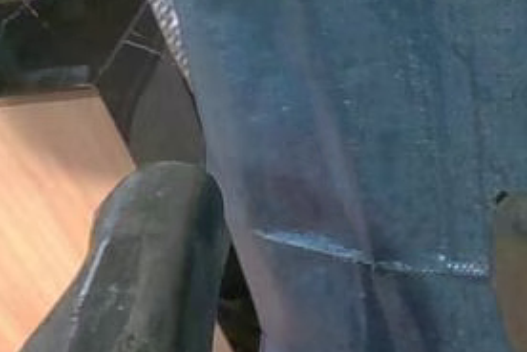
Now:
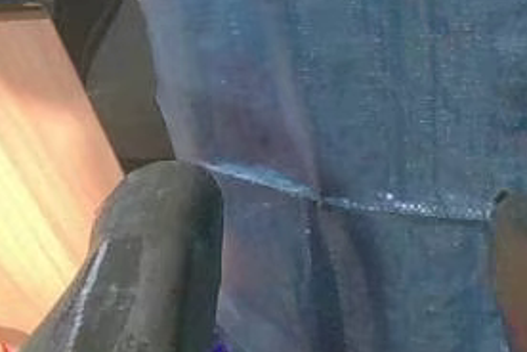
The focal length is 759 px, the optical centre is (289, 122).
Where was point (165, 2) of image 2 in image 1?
[215, 83]
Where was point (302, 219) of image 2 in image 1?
[356, 282]
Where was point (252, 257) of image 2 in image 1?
[308, 321]
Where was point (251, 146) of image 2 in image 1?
[303, 214]
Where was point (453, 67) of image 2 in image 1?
[497, 133]
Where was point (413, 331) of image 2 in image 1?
out of view
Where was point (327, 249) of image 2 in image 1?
[382, 311]
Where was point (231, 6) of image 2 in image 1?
[280, 84]
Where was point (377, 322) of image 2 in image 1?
out of view
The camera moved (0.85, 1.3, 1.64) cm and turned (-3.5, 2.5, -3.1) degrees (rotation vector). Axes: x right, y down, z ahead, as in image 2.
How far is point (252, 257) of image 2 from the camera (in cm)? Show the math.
In image 1: (308, 321)
Lens distortion: small
Corrected for the turn = (308, 321) rotated by (3.5, -2.5, 3.1) degrees = (265, 272)
Shift in y = 272 - 257 = 15 px
Pixels from centre = 272 - 122 = 150 px
Depth = (focal length * move down - pixels from centre * move ahead) / shift = (759 * 1.3 - 150 * 1.64) / 15 = (986.7 - 246) / 15 = 740.7 / 15 = 49.4 cm
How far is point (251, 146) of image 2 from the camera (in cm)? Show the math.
In image 1: (303, 214)
Lens distortion: small
Corrected for the turn = (303, 214) rotated by (3.5, -2.5, 3.1) degrees = (266, 167)
Shift in y = 167 - 146 = 21 px
Pixels from centre = 167 - 122 = 45 px
Depth = (focal length * move down - pixels from centre * move ahead) / shift = (759 * 1.3 - 45 * 1.64) / 21 = (986.7 - 73.8) / 21 = 912.9 / 21 = 43.5 cm
